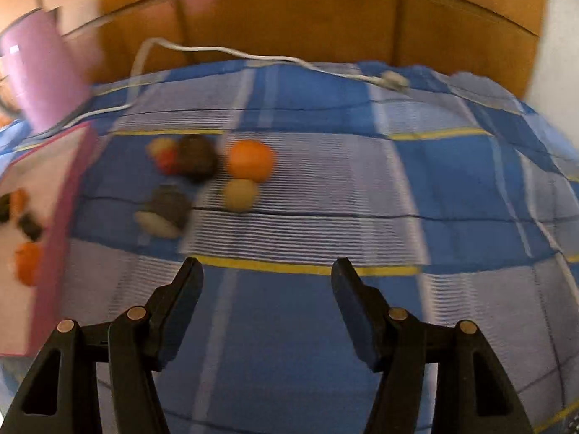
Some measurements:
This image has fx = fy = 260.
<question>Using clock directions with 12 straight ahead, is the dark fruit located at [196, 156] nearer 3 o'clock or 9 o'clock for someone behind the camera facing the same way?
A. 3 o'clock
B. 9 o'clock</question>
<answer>B.</answer>
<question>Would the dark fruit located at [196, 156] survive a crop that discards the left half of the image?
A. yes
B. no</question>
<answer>B.</answer>
